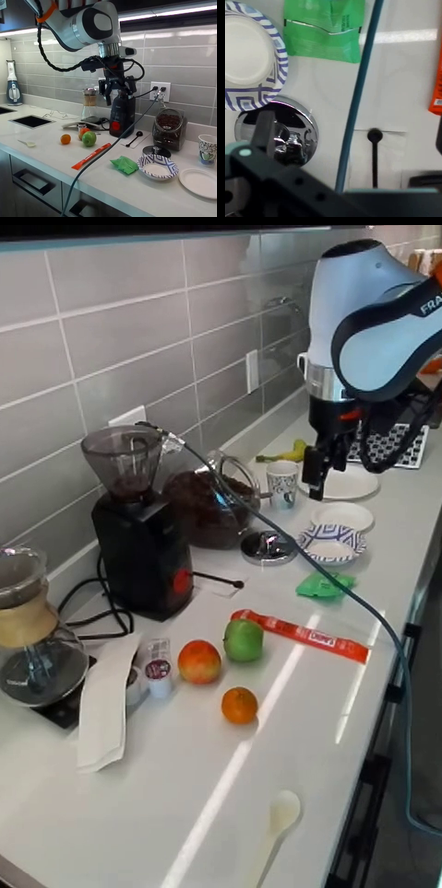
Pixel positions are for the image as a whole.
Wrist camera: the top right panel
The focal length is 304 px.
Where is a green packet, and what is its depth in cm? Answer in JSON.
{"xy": [322, 42], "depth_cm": 37.4}
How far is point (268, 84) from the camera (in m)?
0.41
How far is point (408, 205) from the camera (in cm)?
9.0
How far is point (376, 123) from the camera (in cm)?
43.5
